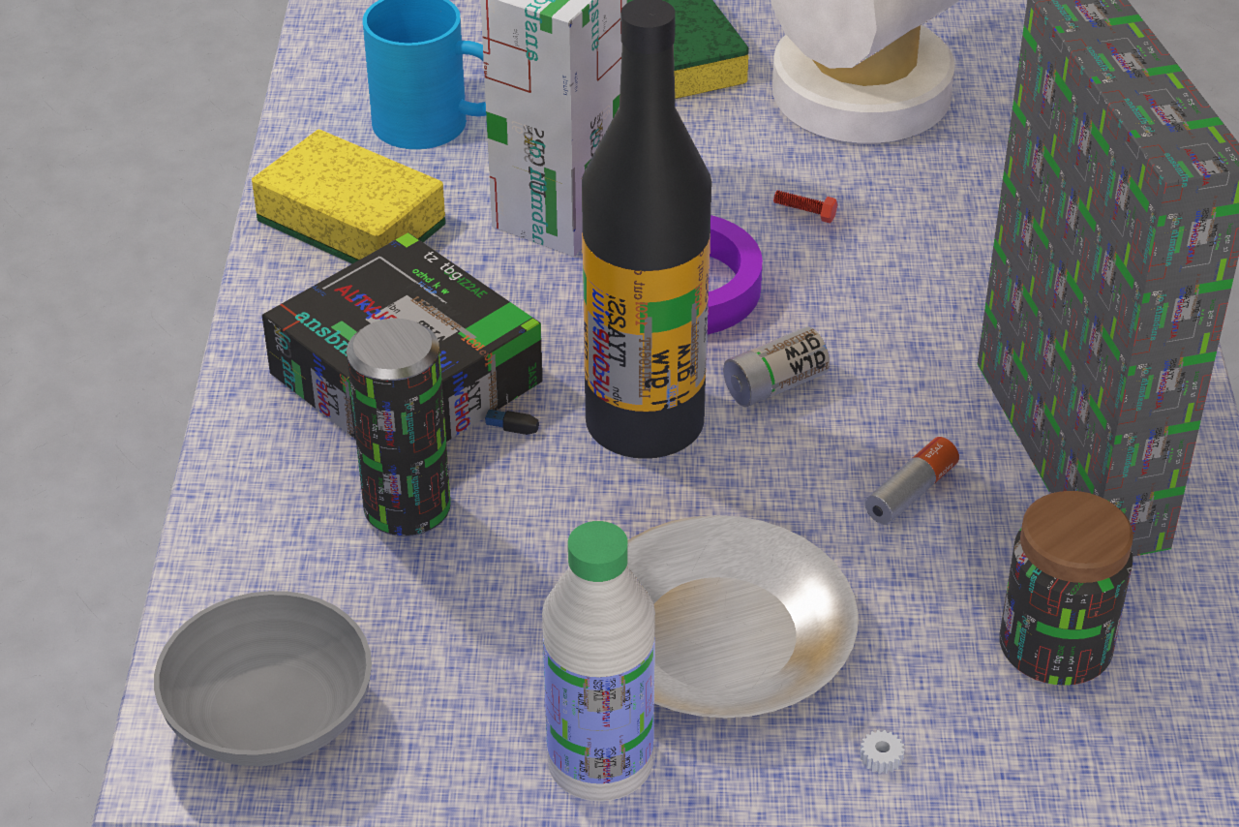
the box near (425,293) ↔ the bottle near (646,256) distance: 0.20 meters
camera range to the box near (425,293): 1.46 meters
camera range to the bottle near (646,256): 1.32 meters
